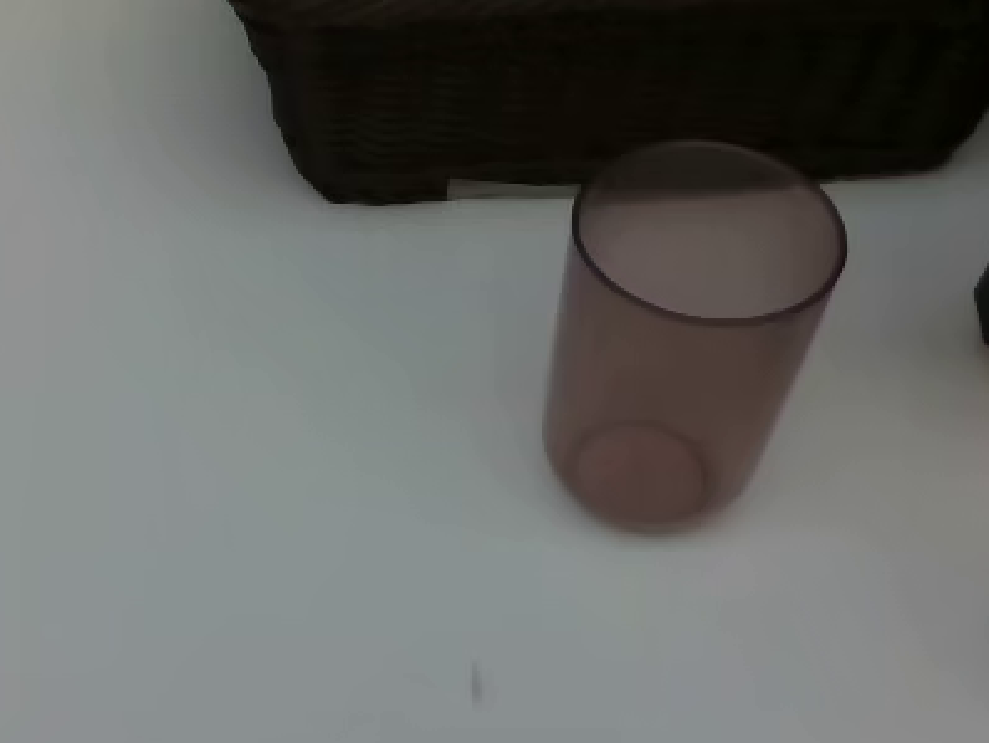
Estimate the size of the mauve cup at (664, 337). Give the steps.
Actual size ~ 11.0 cm
Endpoints: (589, 510), (746, 150)
Size in pixels = sqrt((746 - 589)**2 + (510 - 150)**2) = 393 px
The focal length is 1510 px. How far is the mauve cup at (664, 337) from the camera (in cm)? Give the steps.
Depth = focal length * actual size / size in pixels = 1510 * 11.0 / 393 = 42.3 cm
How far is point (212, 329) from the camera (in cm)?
51.0
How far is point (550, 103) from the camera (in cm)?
49.8
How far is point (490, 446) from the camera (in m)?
0.475
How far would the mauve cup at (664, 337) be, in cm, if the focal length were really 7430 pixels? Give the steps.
Depth = focal length * actual size / size in pixels = 7430 * 11.0 / 393 = 208.0 cm
